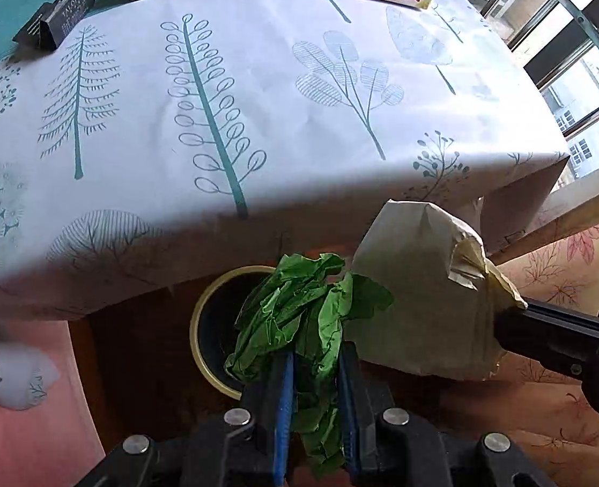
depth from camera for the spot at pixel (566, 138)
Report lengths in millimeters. 467 millimeters.
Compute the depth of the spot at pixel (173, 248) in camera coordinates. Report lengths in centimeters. 18.1 centimeters.
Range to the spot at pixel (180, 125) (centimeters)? 17.6 centimeters.
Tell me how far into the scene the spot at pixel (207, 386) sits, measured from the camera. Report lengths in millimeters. 727 millimeters.
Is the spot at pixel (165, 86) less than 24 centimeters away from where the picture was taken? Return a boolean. True
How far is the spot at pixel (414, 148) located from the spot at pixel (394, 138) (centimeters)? 1.4 centimeters.
